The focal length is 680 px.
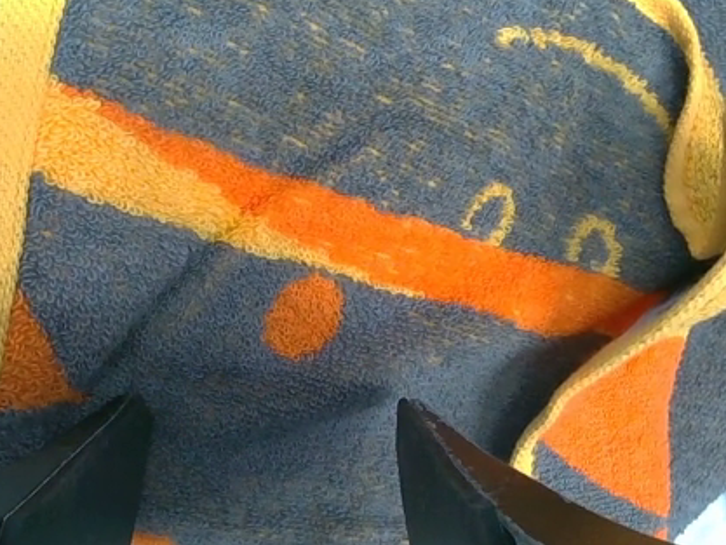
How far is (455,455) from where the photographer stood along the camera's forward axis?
10.8cm

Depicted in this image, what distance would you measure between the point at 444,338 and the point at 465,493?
0.244ft

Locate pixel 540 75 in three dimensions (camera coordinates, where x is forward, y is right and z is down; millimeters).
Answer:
(157, 39, -44)

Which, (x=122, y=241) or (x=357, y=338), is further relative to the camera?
(x=357, y=338)

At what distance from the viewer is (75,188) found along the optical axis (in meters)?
0.12

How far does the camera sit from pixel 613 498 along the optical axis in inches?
7.46

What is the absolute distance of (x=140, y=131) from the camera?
4.89 inches

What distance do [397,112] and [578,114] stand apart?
47 millimetres

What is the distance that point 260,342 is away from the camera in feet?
0.47

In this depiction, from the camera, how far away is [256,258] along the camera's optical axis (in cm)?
14.0

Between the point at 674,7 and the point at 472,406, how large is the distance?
4.15 inches

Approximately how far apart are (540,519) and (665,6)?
0.13 meters

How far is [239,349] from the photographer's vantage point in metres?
0.14

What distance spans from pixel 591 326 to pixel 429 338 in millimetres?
49

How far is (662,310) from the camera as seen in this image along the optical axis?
185 millimetres

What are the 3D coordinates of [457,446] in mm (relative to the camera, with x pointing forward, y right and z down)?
(112, 15, 29)

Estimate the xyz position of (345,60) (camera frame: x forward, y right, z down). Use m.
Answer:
(0.137, -0.004, -0.042)

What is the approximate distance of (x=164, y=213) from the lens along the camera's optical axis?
0.13m

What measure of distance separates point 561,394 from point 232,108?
106mm

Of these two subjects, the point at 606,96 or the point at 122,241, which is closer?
the point at 122,241

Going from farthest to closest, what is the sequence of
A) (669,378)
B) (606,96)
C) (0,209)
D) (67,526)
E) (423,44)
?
(669,378), (606,96), (423,44), (0,209), (67,526)

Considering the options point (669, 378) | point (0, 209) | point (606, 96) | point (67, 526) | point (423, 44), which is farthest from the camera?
point (669, 378)

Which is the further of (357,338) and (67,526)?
(357,338)
